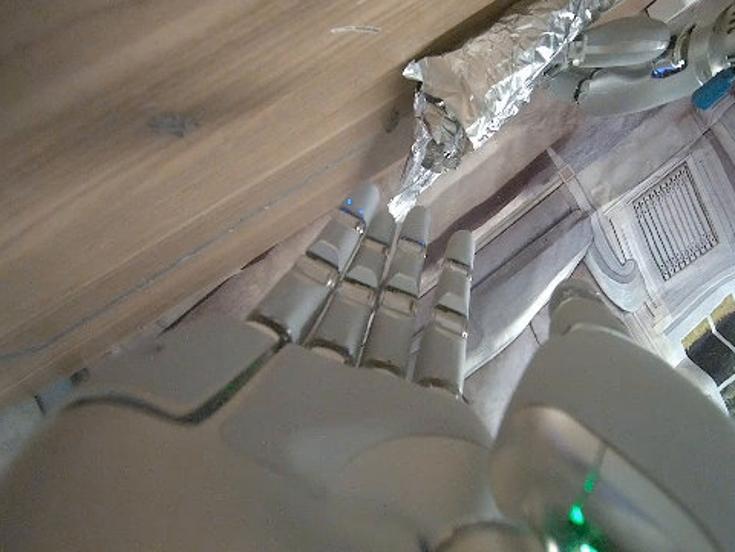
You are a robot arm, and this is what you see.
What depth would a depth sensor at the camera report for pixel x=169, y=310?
0.625 meters.
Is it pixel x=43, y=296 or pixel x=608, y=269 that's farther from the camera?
Pixel x=608, y=269.
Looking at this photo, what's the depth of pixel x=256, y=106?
0.202 meters.
